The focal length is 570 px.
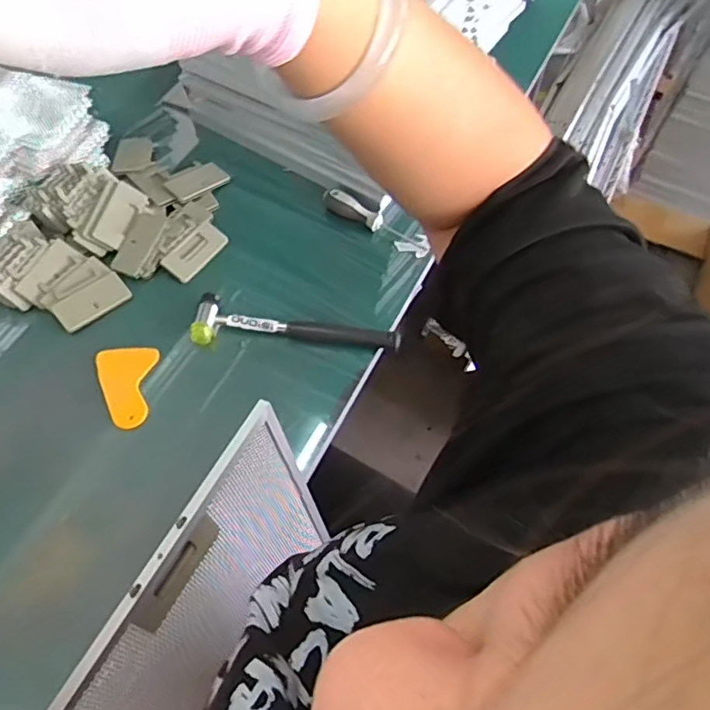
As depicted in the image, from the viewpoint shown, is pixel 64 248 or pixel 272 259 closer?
pixel 64 248

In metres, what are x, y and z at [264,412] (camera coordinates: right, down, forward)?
(-0.074, 0.047, 0.472)

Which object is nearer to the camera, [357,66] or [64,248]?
[357,66]

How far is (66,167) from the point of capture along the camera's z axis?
0.750 metres

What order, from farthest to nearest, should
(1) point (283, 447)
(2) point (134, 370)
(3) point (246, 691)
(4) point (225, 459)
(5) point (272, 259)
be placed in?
(5) point (272, 259)
(2) point (134, 370)
(1) point (283, 447)
(4) point (225, 459)
(3) point (246, 691)

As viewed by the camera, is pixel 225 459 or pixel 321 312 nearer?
pixel 225 459

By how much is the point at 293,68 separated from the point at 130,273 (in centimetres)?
55.8

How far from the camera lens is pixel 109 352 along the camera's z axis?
0.664m

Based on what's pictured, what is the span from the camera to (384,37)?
0.230m

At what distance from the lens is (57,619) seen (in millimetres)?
652

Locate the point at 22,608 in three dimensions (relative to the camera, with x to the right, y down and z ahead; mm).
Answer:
(-371, 283, 641)

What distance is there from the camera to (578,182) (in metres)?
0.333

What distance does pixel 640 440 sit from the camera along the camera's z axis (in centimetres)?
25.4

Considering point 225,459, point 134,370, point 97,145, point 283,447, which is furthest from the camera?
point 97,145

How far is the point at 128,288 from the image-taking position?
0.716m

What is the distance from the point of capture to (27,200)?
74.2cm

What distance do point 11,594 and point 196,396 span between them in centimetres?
29.4

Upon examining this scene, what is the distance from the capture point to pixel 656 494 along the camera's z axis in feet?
0.827

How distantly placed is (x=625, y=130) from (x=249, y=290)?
2.509 ft

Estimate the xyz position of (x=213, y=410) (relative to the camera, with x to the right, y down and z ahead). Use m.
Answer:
(-0.174, 0.068, 0.707)

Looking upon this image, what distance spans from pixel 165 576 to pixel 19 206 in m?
0.572

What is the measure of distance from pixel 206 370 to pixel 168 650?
312mm

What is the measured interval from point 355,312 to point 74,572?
0.555 metres
